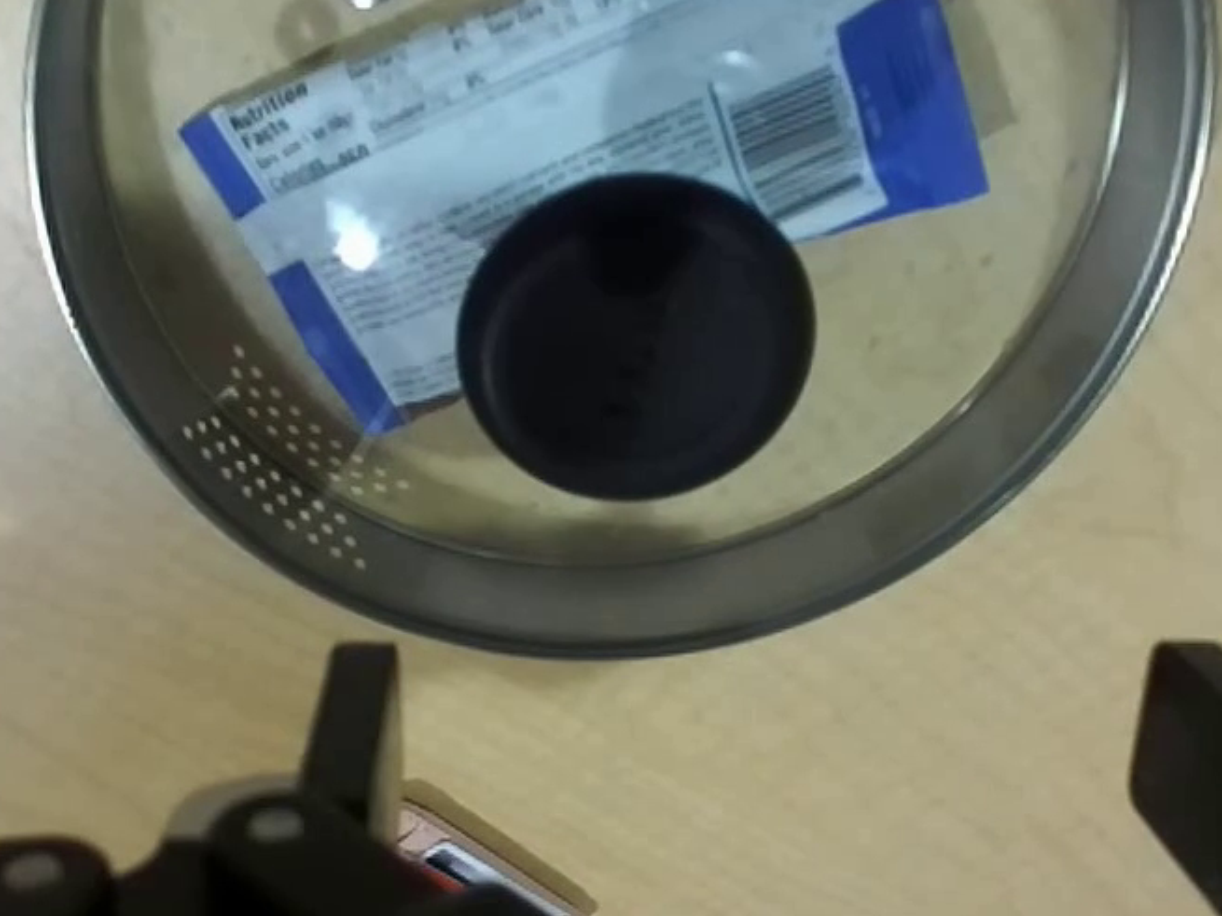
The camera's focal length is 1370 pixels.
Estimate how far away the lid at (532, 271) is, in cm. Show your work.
Actual span ≈ 21.8 cm
Endpoints: (58, 271), (1168, 271)
Span in pixels = 1168 − 58 = 1110 px
Depth = focal length × actual span / span in pixels = 1370 × 21.8 / 1110 = 26.9 cm
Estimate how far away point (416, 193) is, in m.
0.251
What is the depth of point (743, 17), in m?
0.240
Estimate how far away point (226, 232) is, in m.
0.276
